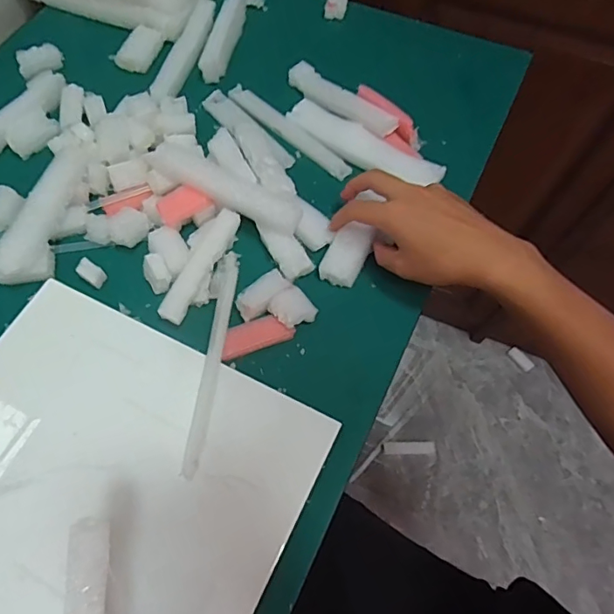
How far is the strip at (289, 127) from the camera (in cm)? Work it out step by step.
Edges: (232, 90), (348, 175)
Real span ≈ 15.6 cm
Apparent span = √((348 − 232)² + (175 − 90)²) = 144 px
Focal length ≈ 510 px
Depth = focal length × real span ÷ apparent span = 510 × 15.6 ÷ 144 = 55.2 cm
